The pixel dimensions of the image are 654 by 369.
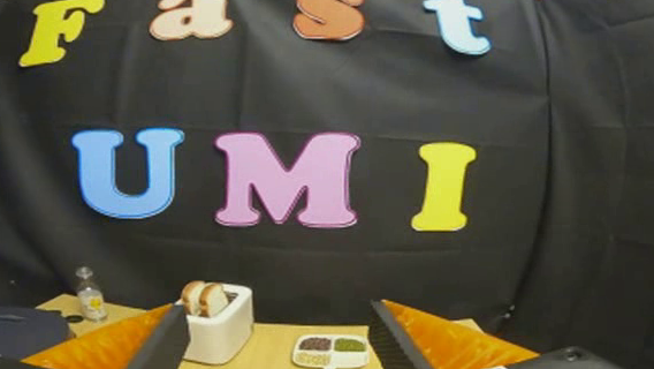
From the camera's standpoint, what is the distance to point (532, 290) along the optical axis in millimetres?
899

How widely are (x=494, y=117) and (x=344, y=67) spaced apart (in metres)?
0.452

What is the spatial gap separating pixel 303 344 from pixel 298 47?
83.0 centimetres

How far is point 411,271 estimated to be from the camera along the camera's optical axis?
90.4cm

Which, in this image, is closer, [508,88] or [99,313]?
[99,313]

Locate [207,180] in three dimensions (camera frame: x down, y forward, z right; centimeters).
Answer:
(-1.2, 84.5, -29.8)

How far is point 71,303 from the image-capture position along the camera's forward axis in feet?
2.508

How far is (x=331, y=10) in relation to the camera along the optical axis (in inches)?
32.84

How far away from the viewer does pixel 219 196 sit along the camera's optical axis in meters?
0.850

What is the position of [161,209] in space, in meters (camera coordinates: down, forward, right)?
(0.074, 0.848, -0.433)

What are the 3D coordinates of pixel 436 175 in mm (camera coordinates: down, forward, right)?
(-26, 887, 292)

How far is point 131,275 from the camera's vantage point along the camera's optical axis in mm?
853

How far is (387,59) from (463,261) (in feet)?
2.149

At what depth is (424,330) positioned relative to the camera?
0.116m

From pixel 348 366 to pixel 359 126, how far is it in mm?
640

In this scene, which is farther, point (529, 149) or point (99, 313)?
point (529, 149)

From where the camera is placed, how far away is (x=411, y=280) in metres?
0.906

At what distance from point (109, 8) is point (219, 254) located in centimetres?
91.0

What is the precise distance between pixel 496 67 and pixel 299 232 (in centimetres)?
78.3

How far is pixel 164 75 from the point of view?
0.816 meters
